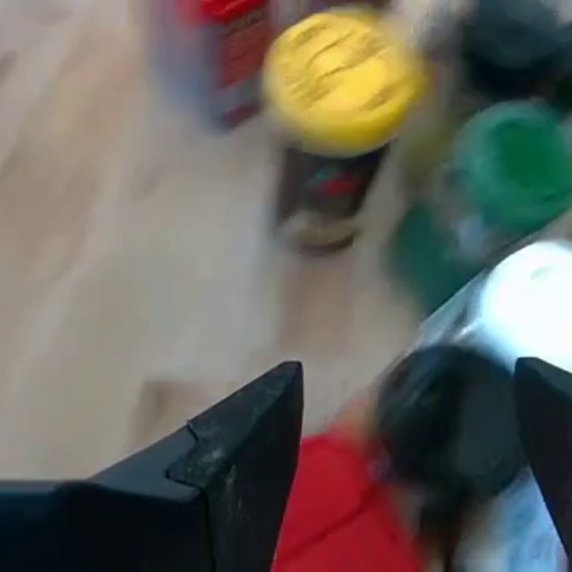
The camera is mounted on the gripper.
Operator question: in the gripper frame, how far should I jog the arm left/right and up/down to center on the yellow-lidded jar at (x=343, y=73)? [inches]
Move the gripper 0.6 in to the left and 2.5 in up.

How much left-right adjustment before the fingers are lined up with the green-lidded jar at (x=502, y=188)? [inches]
It's 1.4 in to the right.

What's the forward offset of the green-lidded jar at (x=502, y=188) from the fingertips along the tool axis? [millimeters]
Around 70 mm forward.

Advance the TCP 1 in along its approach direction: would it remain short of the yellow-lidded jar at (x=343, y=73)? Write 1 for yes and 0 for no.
1

